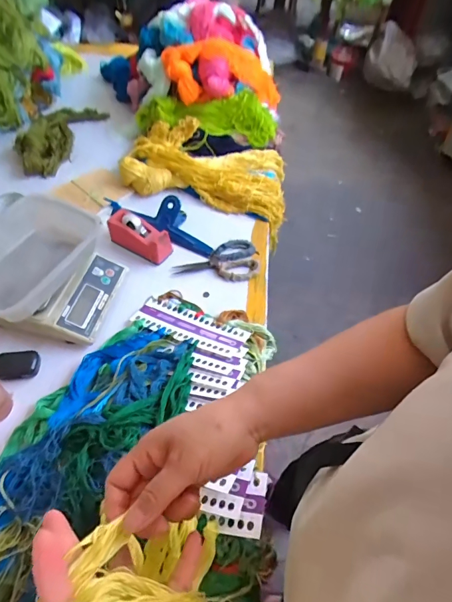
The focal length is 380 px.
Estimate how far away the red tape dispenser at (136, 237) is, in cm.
89.6
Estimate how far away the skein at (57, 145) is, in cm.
115.8
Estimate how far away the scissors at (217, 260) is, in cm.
89.2
